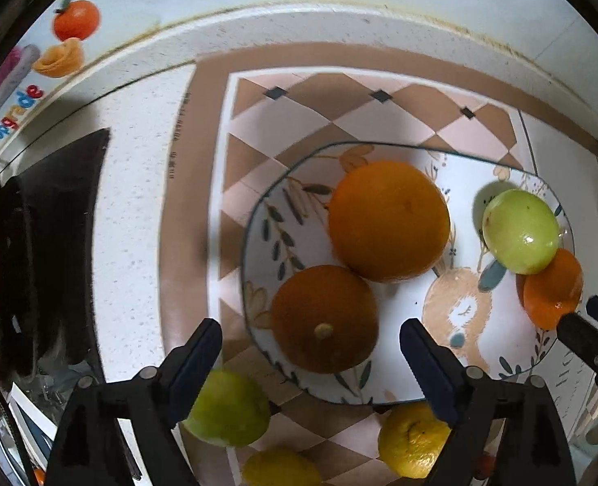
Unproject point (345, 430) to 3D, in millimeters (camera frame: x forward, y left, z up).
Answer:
(145, -33, -140)

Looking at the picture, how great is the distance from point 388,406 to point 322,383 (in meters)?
0.066

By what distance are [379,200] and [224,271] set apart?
0.108 metres

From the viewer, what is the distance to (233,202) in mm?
162

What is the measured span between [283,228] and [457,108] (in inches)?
7.04

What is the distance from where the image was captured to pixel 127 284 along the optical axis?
0.536 ft

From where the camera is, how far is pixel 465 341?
0.137 metres

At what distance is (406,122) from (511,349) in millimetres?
195

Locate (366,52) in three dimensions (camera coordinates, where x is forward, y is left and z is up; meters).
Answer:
(0.164, -0.057, 0.167)

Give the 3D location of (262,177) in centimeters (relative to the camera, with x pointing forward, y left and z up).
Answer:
(16.2, 2.4, 4.4)

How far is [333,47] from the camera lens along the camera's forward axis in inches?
6.53

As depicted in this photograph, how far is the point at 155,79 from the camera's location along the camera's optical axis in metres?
0.177

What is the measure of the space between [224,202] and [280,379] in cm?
12.6

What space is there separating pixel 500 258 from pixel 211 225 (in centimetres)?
18.9

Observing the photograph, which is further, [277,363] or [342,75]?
[342,75]

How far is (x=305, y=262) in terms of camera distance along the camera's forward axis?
147mm

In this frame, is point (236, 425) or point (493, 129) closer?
point (236, 425)

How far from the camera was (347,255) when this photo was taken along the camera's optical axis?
0.371 feet

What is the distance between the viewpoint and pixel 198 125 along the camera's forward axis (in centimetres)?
16.8

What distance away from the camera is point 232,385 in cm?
12.2

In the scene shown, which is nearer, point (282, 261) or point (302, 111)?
point (282, 261)
